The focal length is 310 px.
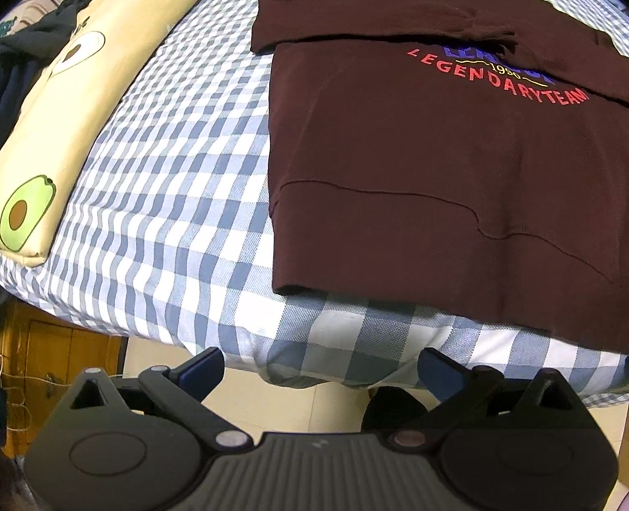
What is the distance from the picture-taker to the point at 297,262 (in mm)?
163

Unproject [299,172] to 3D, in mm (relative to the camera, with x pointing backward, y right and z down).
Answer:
(-181, -9, -51)

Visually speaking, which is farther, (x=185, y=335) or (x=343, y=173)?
(x=185, y=335)

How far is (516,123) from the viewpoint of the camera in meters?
0.216

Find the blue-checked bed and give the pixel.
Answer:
[162, 190]

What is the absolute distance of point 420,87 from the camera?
0.245 meters

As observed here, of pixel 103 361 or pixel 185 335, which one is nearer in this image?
pixel 185 335

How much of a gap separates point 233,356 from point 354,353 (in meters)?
0.093

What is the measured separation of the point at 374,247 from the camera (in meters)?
0.161

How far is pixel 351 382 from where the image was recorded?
208 millimetres

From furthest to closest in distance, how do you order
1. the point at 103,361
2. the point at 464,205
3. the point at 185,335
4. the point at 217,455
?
the point at 103,361 > the point at 185,335 > the point at 464,205 > the point at 217,455

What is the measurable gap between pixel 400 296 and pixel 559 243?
135 mm

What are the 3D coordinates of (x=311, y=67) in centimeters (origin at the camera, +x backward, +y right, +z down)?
(-28.2, -0.5, -20.2)

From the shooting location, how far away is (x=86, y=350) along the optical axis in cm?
73.6

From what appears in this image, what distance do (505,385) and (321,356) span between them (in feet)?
0.464

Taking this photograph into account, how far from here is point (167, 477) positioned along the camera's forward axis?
0.135 ft

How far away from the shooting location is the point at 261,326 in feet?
0.698

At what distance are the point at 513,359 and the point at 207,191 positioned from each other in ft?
0.965
